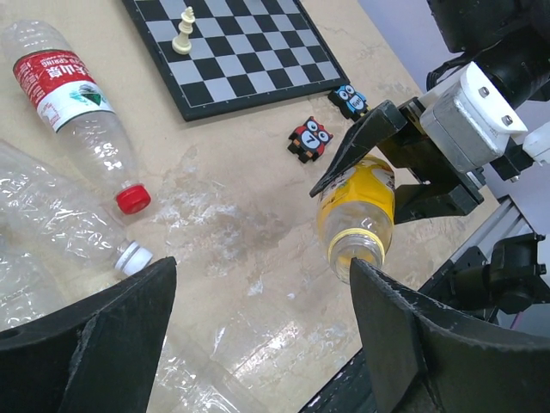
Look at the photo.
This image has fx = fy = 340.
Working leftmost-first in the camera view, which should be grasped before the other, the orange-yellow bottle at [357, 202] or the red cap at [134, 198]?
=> the red cap
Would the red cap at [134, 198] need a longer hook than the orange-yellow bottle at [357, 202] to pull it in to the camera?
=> yes
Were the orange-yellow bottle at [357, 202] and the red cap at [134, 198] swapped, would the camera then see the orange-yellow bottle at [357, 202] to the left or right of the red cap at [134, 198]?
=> left
